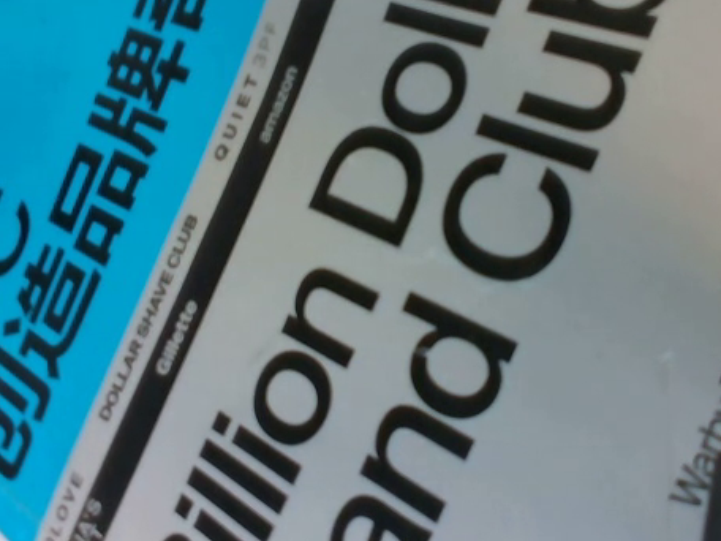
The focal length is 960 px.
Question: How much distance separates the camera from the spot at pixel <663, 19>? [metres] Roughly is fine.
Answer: ~0.16 m

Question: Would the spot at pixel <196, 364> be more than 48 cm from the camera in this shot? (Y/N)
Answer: N

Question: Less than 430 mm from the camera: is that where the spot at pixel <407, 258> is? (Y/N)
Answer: Y

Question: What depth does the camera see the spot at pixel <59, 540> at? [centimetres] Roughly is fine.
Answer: ~22 cm

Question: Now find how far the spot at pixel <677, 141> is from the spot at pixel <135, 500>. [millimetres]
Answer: ~134 mm

